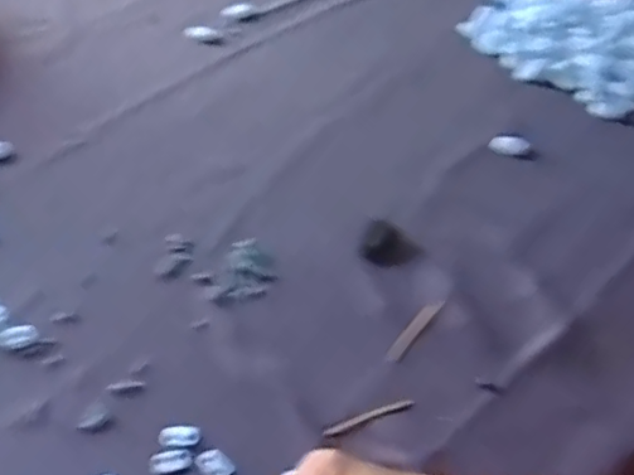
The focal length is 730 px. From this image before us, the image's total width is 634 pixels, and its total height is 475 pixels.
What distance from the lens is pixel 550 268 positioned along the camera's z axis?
1.797 ft

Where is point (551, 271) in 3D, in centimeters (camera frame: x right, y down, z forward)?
(16.8, 2.5, 54.7)

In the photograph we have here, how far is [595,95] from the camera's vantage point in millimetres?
653

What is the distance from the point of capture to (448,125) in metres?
0.649

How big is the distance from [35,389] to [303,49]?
40.6 centimetres

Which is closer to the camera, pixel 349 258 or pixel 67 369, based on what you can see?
pixel 67 369

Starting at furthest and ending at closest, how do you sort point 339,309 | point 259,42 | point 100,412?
point 259,42
point 339,309
point 100,412

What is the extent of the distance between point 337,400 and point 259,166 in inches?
8.97

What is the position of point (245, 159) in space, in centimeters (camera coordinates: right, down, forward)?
(-6.2, -6.7, 62.4)

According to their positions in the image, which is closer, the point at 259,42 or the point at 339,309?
the point at 339,309

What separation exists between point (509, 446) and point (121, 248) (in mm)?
310

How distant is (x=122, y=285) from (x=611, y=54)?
0.462 meters

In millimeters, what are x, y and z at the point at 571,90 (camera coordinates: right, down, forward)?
(219, -128, 659)

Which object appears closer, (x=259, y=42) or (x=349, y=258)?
(x=349, y=258)

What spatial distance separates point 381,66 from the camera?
688mm

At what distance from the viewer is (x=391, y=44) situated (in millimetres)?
684

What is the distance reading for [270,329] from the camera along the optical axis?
503 millimetres

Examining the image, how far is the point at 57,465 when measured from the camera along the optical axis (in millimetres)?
447

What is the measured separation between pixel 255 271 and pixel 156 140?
0.167 metres

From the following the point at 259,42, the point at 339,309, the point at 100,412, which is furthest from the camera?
the point at 259,42

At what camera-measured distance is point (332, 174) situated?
0.601 m

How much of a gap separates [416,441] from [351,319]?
0.302 feet

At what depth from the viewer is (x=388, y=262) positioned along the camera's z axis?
546 mm
